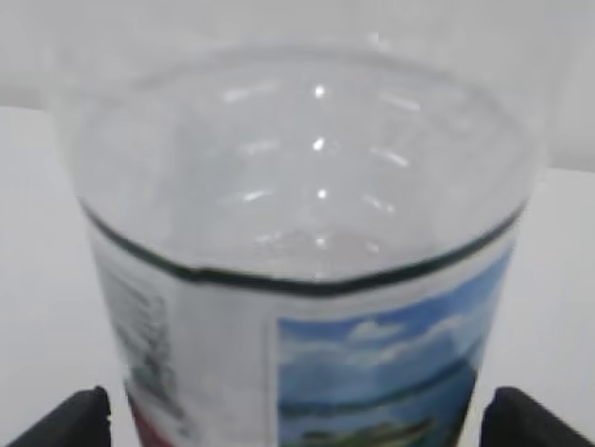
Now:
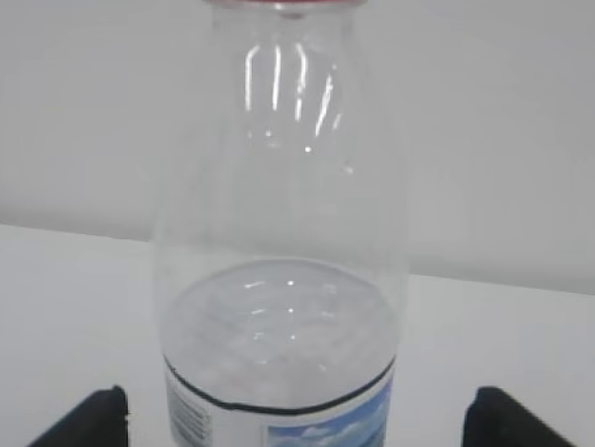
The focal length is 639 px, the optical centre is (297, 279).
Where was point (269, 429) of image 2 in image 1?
[280, 325]
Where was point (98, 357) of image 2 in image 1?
[69, 255]
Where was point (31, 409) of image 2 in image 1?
out of view
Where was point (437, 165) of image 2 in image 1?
[505, 11]
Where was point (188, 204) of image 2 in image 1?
[186, 75]
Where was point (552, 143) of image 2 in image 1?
out of view
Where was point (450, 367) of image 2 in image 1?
[520, 270]
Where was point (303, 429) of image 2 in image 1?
[349, 326]
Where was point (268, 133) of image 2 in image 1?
out of view
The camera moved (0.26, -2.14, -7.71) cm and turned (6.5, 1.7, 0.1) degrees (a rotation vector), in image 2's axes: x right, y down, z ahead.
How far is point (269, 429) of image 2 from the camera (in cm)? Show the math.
Match in image 1: (280, 325)
Lens distortion: small
Without the rotation = (280, 325) rotated by (-6.5, -1.7, -0.1) degrees = (261, 399)
Disparity in y = 399 - 429 = -30 px
Pixels from centre = 399 - 279 = 120 px
Depth = (focal length * move down - pixels from centre * move ahead) / disparity = (639 * (-2.14) - 120 * (-7.71)) / (-30) = (-1367.46 - (-925.2)) / (-30) = -442.26 / (-30) = 14.7 cm
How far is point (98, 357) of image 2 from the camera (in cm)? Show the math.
Match in image 1: (69, 255)
Lens distortion: small
Without the rotation = (69, 255) rotated by (-6.5, -1.7, -0.1) degrees = (47, 328)
Disparity in x = 47 - 98 = -51 px
Pixels from centre = 47 - 297 = -250 px
Depth = (focal length * move right - pixels from centre * move ahead) / disparity = (639 * 0.26 - (-250) * (-7.71)) / (-51) = (166.14 - 1927.5) / (-51) = -1761.36 / (-51) = 34.5 cm
